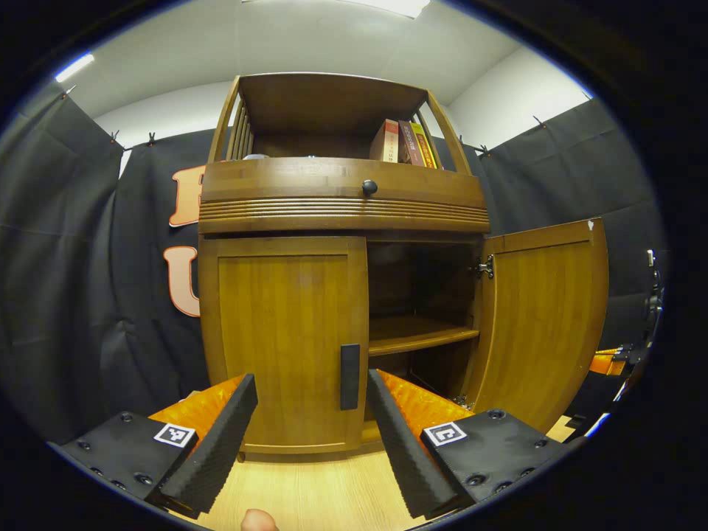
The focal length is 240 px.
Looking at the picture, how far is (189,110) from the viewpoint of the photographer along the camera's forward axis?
1.13 metres

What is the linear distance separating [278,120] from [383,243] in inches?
26.25

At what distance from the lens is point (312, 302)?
1.215ft

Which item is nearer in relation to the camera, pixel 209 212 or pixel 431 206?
pixel 209 212

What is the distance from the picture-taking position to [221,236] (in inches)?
12.98

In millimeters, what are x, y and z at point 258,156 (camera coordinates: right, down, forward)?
(-212, -295, 468)

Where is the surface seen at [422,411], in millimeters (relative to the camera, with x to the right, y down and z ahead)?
(39, 81, 94)

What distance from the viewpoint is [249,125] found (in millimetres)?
635

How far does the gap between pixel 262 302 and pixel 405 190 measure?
13.24 inches

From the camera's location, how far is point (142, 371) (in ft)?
1.89

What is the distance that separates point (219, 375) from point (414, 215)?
1.546ft

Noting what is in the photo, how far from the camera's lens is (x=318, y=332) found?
0.37m

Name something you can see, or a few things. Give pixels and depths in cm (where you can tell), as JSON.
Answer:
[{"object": "double-door shoe cabinet", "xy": [344, 206], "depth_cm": 37.9}, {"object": "pale wooden bench", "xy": [310, 494]}, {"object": "round knob", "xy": [369, 187], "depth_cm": 37.5}]

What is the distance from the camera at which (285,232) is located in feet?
1.18

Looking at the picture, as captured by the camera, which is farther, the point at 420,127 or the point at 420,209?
the point at 420,127

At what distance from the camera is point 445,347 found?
1.947ft

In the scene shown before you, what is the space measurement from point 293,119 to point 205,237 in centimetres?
65.0

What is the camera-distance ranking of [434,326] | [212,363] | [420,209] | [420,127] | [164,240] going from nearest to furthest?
[212,363] → [420,209] → [434,326] → [420,127] → [164,240]
